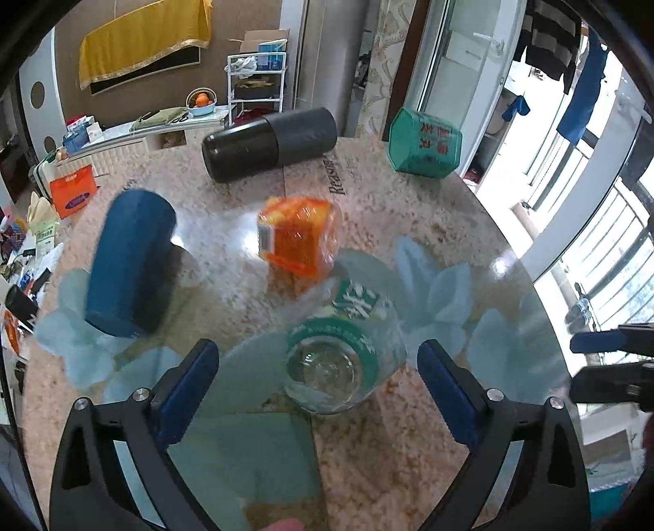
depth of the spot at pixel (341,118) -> 138.1 cm
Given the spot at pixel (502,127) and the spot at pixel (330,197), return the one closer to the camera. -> The spot at pixel (330,197)
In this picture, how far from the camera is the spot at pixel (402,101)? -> 116.3 cm
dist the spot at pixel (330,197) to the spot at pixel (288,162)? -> 8.6 cm
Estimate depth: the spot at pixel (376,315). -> 12.1 cm
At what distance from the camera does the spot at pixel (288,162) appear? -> 32.4 cm
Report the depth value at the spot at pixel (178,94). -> 127.7 cm
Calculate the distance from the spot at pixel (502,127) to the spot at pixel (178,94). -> 223.6 cm
